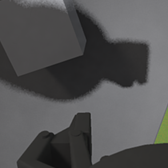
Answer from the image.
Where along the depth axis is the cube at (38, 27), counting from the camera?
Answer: 12.9 cm
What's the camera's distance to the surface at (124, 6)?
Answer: 16.4 cm
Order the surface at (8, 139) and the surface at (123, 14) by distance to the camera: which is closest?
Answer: the surface at (123, 14)
